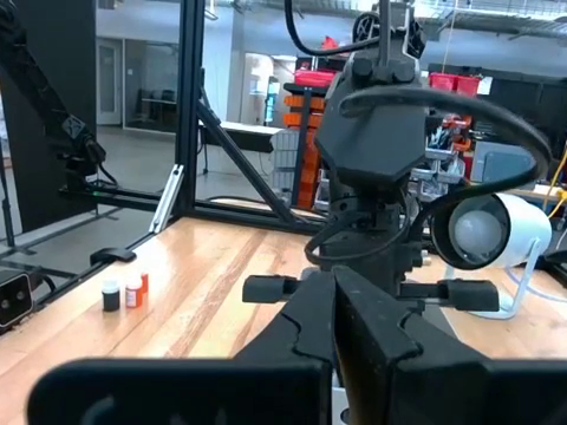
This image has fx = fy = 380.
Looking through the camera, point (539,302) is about 57.6cm away.
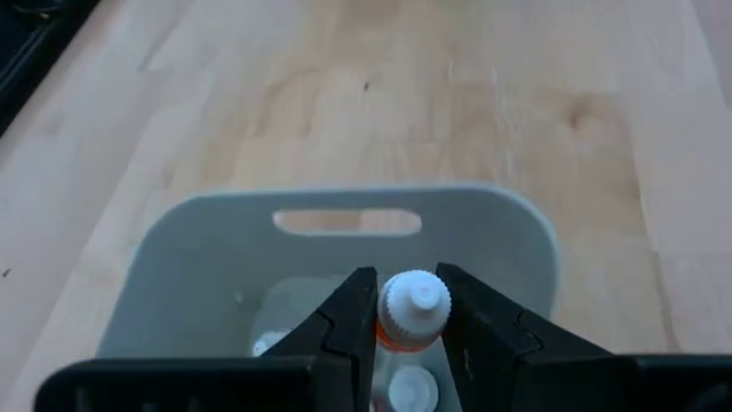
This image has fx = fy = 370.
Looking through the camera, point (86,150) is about 29.4cm away.
